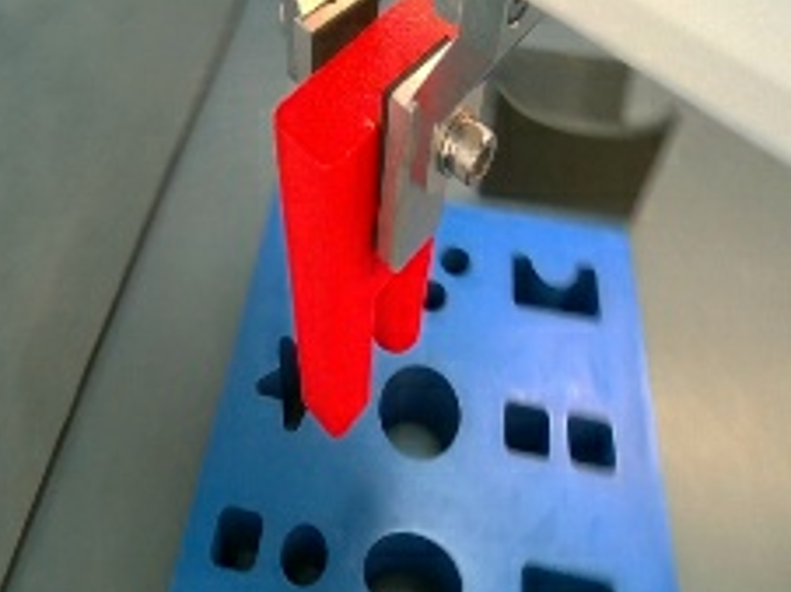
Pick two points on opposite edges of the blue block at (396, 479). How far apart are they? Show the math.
True span ≈ 22.9 cm
Endpoints: (201, 479), (659, 479)
Span in the image = 659 - 201 = 458 px
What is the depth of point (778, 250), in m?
0.399
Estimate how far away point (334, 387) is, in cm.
17.3
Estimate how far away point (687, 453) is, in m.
0.329
